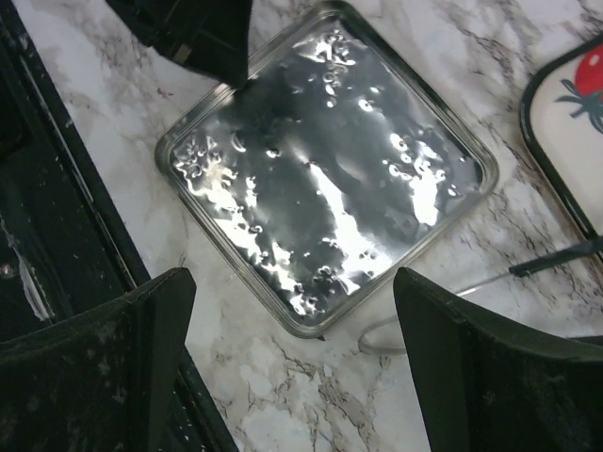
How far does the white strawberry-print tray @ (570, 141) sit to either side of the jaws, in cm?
19 cm to the right

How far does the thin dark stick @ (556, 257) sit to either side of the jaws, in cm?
16 cm to the right

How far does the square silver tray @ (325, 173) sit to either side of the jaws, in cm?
2 cm to the right

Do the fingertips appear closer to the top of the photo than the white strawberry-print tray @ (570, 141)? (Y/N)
N

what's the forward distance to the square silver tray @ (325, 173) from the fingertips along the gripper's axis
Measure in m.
0.12 m

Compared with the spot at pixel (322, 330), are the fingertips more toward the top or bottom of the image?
top

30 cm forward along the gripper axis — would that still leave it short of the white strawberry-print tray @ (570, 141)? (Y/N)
N

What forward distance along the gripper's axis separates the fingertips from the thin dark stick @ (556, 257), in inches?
2 in

